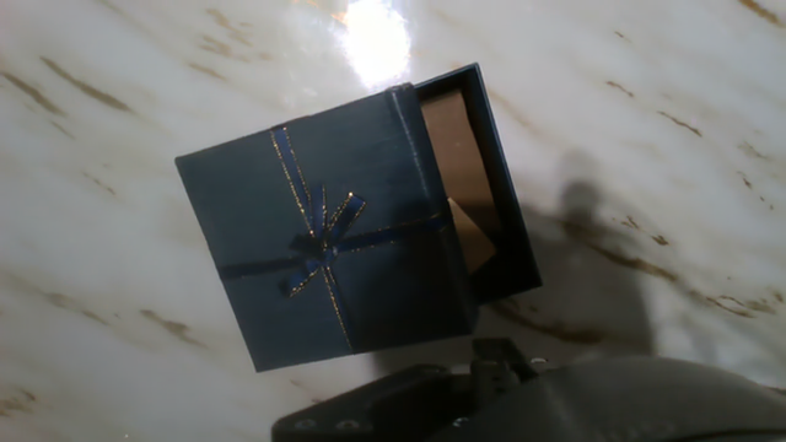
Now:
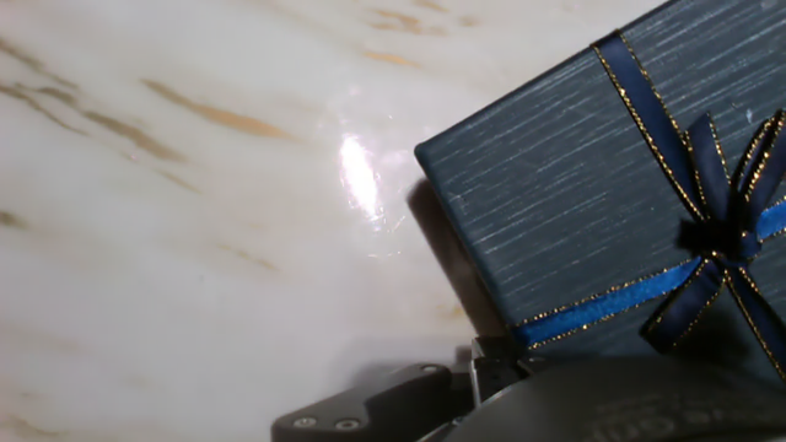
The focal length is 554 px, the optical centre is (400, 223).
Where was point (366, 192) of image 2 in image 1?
hidden
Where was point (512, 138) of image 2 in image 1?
[224, 168]
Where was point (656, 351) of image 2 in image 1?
[282, 295]
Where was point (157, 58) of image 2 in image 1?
[53, 44]
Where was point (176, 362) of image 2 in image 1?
[54, 239]
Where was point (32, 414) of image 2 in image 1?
out of view
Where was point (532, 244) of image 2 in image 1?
[229, 228]
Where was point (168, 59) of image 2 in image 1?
[60, 46]
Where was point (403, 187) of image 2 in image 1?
hidden
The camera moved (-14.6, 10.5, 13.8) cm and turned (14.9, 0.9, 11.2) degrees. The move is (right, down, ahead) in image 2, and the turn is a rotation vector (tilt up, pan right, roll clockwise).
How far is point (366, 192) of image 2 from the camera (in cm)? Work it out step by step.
Same point in image 1: hidden, so can't triangulate
Depth ≈ 26.1 cm
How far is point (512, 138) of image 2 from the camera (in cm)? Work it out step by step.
Same point in image 1: (224, 168)
Lens distortion: small
Without the rotation = (224, 168) rotated by (-14.9, -0.9, -11.2) degrees = (218, 349)
Parallax in x = 218 − 512 = -294 px
Pixels from centre = 218 − 400 = -182 px
Depth = (focal length × move right − pixels from centre × move ahead) / parallax = (554 × (-14.6) − (-182) × 13.8) / (-294) = (-8088.4 − (-2511.6)) / (-294) = -5576.8 / (-294) = 19.0 cm
